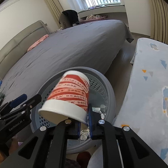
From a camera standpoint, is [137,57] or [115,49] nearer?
[137,57]

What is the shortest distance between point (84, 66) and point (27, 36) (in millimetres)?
2127

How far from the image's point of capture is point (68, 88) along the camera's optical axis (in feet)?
0.327

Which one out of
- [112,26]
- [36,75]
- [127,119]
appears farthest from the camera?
[112,26]

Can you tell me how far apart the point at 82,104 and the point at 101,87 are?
14.7cm

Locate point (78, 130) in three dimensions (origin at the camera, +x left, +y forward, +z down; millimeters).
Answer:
(5, 68, 45)

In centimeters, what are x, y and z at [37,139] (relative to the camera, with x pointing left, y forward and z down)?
(4.3, 5.0, 5.1)

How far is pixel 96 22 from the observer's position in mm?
750

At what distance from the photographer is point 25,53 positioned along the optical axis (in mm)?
1530

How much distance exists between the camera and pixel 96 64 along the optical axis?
0.462 m

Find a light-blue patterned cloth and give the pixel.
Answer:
[158,98]

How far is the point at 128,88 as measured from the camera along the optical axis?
0.588 ft

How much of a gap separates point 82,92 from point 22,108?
102 mm

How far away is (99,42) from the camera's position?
43.9 centimetres

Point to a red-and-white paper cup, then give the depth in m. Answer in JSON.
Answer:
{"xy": [69, 95], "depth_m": 0.092}

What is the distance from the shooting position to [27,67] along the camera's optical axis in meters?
0.496

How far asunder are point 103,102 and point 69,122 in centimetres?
20.9

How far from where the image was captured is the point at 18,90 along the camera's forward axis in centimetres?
32.7

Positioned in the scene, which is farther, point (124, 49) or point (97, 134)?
point (124, 49)
